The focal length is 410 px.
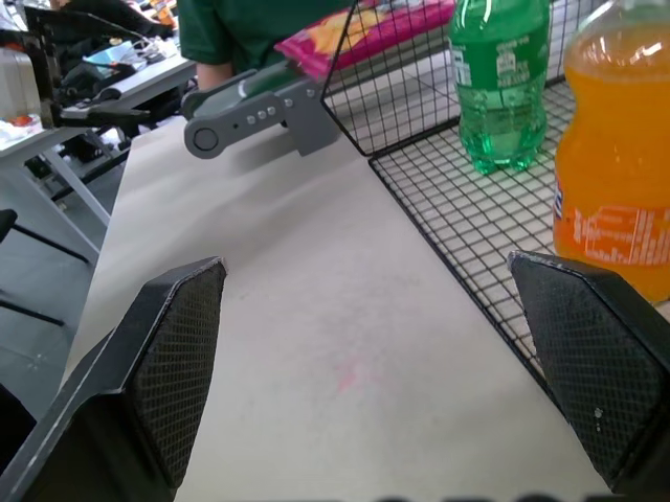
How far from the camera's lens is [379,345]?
9.34 inches

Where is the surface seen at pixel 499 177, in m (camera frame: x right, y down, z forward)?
(0.132, -0.056, 0.316)

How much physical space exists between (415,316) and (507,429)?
3.14 inches

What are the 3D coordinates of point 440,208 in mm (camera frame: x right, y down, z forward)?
(84, -31, 310)

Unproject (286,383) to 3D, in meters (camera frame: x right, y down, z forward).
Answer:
(-0.024, 0.078, 0.240)

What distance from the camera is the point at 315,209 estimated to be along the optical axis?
1.174 feet

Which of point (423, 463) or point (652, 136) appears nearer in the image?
point (652, 136)

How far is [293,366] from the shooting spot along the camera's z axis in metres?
0.246

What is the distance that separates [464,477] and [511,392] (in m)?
0.046

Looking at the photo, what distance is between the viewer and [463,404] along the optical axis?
197 millimetres

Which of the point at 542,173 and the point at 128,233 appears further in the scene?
the point at 128,233

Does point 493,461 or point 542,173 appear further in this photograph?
point 542,173

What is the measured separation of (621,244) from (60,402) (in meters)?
0.204

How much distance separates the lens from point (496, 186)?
30.9cm

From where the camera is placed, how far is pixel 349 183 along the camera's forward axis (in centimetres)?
37.2

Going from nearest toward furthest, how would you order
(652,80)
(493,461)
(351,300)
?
(652,80) → (493,461) → (351,300)

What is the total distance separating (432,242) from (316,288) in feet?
0.282

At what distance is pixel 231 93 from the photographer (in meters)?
0.429

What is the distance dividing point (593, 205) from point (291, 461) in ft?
0.602

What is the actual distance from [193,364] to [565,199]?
7.18 inches

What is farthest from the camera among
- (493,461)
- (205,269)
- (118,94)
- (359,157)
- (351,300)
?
(118,94)

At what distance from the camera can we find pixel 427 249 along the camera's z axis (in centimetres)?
28.3

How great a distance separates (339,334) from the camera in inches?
9.95
